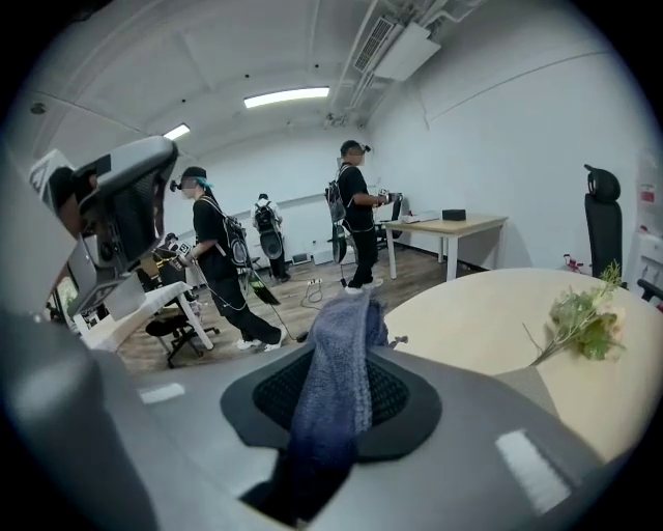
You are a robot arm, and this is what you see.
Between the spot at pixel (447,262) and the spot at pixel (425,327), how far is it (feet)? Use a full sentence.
The segment joining the spot at pixel (425,327) and the spot at pixel (447,262) has a length of 8.8 ft.
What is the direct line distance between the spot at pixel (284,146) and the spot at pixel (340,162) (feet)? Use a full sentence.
The real-world distance between the spot at pixel (284,146) and the spot at pixel (340,162) is approximately 4.5 ft.
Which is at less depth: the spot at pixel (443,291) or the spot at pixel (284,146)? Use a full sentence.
Looking at the spot at pixel (443,291) and the spot at pixel (284,146), what sits nearer the lens is the spot at pixel (443,291).
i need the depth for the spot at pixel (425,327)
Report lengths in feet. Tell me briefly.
The spot at pixel (425,327) sits 0.9 ft from the camera.
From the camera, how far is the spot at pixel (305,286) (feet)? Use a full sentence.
From the lens, the spot at pixel (305,286) is about 8.3 ft away.
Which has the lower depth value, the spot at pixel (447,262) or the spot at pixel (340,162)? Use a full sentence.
Of the spot at pixel (447,262) and the spot at pixel (340,162), nearest the camera position is the spot at pixel (447,262).
